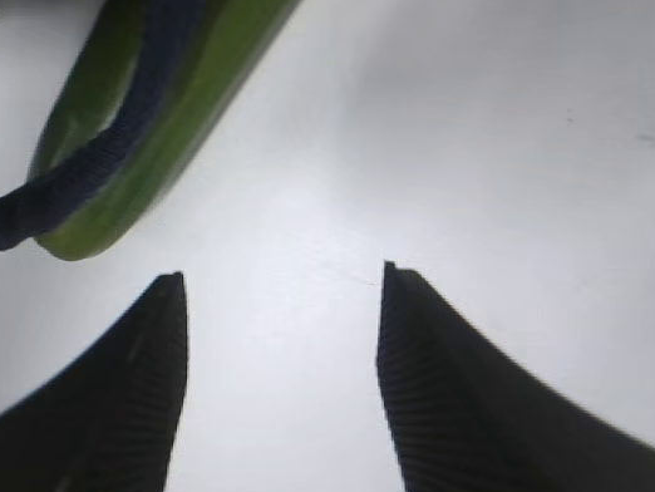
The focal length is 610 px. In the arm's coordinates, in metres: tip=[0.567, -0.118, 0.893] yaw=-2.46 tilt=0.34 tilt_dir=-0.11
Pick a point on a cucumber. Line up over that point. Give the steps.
Cucumber: pixel (223, 45)
Going straight down, the gripper lands at: (345, 205)
Error right in the image ~ -0.031 m
Error up in the image ~ 0.054 m
Image right, in the arm's axes = (cos(yaw), sin(yaw)) = (cos(-2.46), sin(-2.46)) = (-0.777, -0.630)
Image up, in the arm's axes = (-sin(yaw), cos(yaw)) = (0.630, -0.777)
Move = error right * image right + error up * image up = -0.031 * (-0.777, -0.630) + 0.054 * (0.630, -0.777) = (0.058, -0.022) m
New position = tip + move = (0.567, -0.118) + (0.058, -0.022) = (0.625, -0.140) m
Distance to move = sqrt(0.058**2 + (-0.022)**2) = 0.062 m
Lined up already (within 0.02 m)? 0.062 >= 0.02, so no
